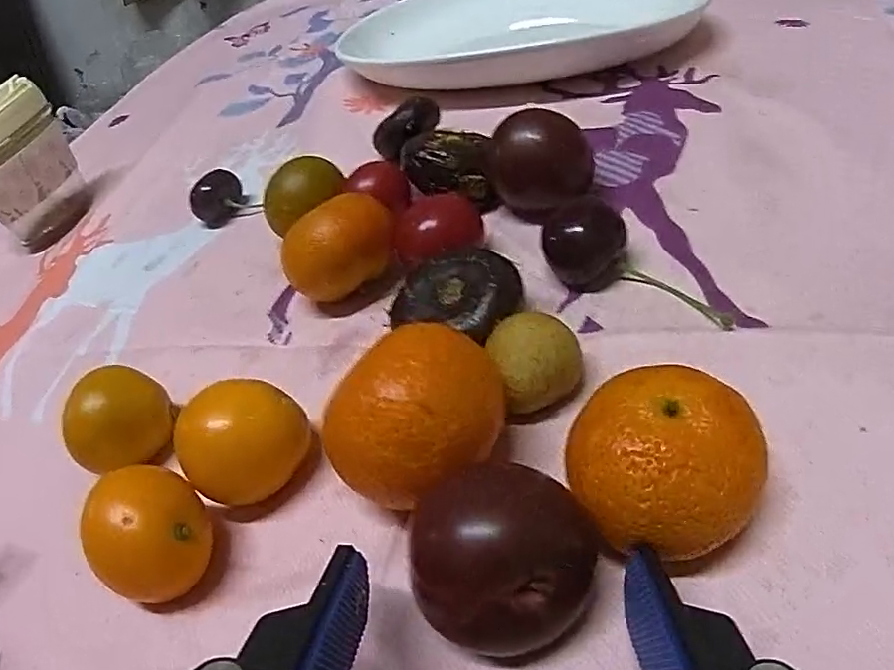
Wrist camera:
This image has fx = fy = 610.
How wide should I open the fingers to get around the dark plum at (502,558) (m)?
0.04 m
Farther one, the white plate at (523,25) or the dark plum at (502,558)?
the white plate
